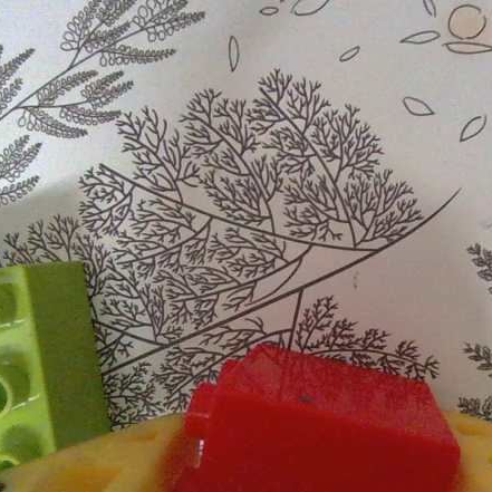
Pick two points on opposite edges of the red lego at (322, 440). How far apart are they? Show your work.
Real size ~ 3.9 cm
Edges: (204, 440), (455, 440)
Apparent size = 455 - 204 = 251 px
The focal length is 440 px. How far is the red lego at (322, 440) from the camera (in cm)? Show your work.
Distance from the camera = focal length * real size / apparent size = 440 * 3.9 / 251 = 6.8 cm
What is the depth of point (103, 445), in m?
0.075
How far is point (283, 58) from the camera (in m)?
0.094
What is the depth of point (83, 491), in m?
0.072
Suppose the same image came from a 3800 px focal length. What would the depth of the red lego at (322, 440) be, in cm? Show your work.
Distance from the camera = focal length * real size / apparent size = 3800 * 3.9 / 251 = 59.0 cm
